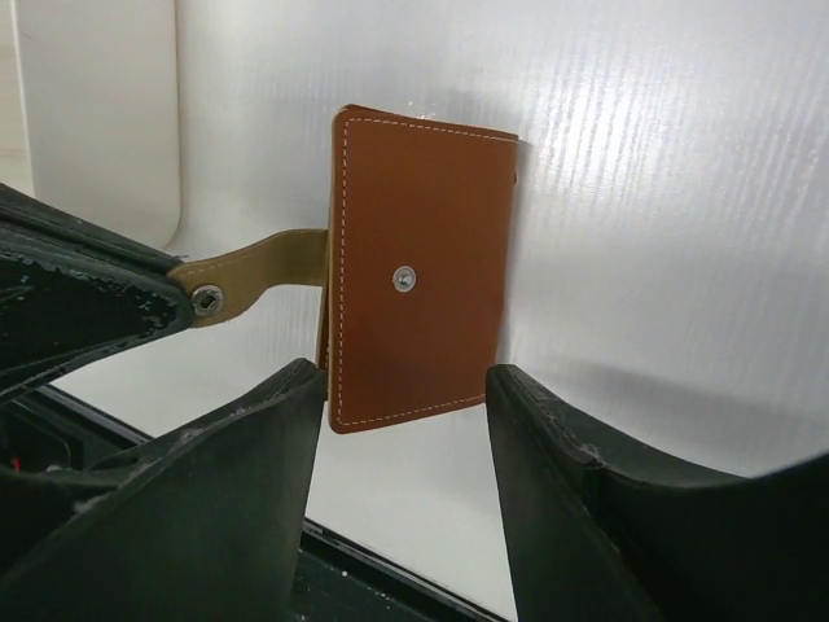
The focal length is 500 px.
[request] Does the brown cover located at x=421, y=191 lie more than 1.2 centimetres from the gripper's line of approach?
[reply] yes
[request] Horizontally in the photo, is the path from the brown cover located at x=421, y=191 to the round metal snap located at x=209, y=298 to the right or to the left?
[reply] left
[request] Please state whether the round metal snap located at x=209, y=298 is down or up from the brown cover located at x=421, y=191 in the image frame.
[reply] down
